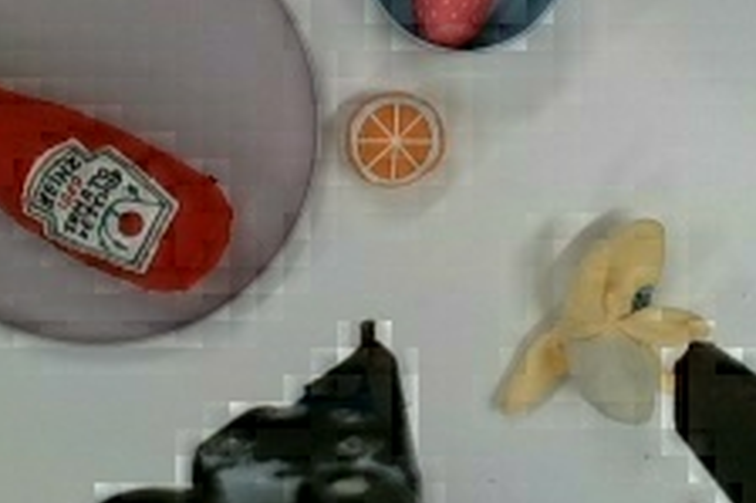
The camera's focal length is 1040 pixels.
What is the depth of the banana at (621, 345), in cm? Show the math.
True span ≈ 6.7 cm
Endpoints: (558, 301), (660, 373)
Span in pixels = √((660 - 558)² + (373 - 301)²) = 125 px
Distance from the camera = focal length × true span / span in pixels = 1040 × 6.7 / 125 = 55.7 cm
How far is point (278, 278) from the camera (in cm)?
59.4
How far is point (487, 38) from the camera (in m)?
0.582
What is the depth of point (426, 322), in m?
0.595
